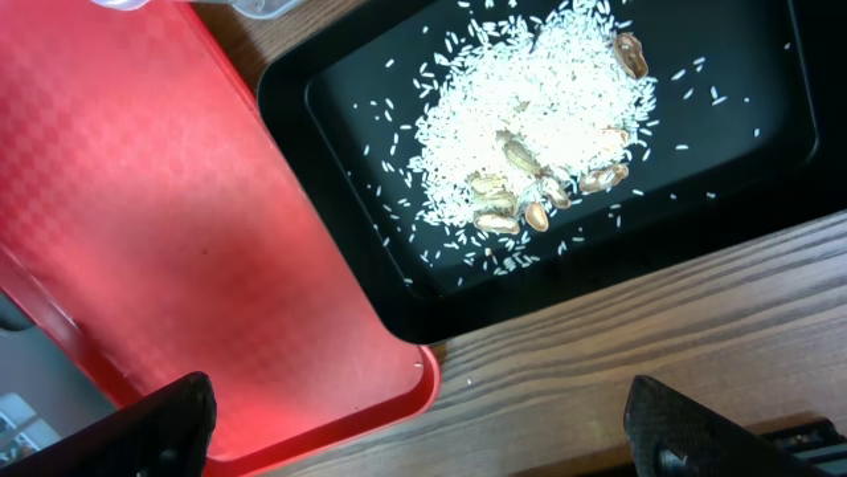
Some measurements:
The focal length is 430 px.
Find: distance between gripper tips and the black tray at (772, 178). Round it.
Close to 10 in.

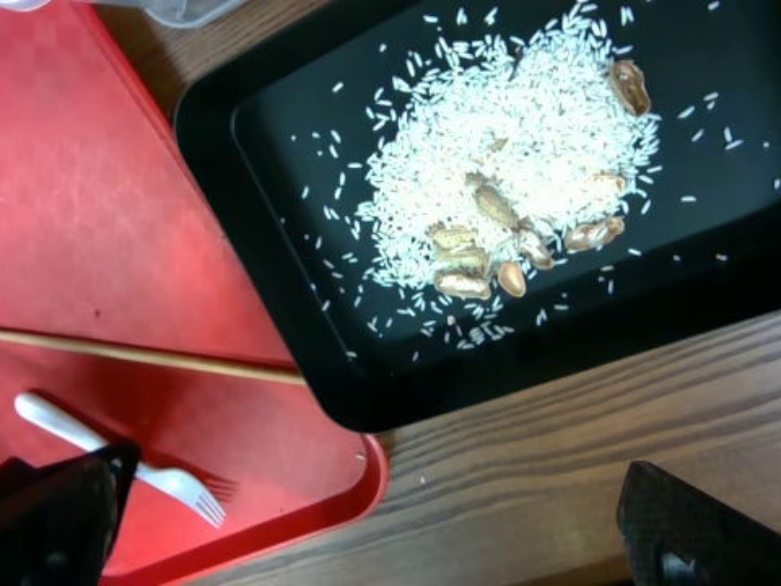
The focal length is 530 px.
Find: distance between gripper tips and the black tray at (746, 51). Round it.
Close to 10 in.

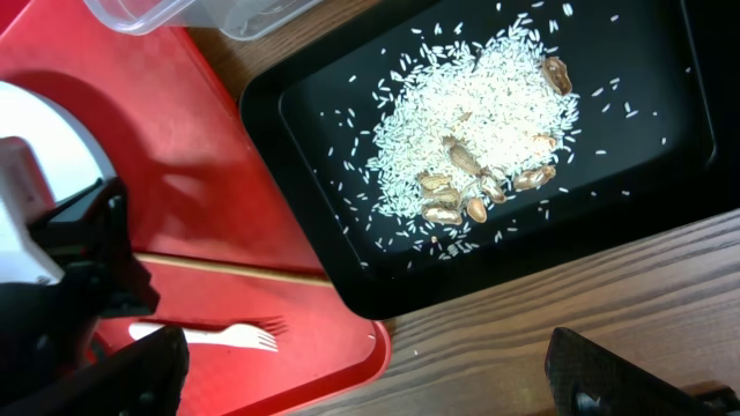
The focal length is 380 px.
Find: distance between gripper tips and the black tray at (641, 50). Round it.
Close to 10 in.

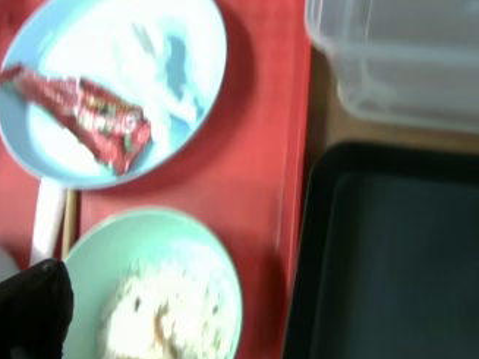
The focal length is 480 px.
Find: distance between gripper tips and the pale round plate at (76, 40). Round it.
Close to 14 in.

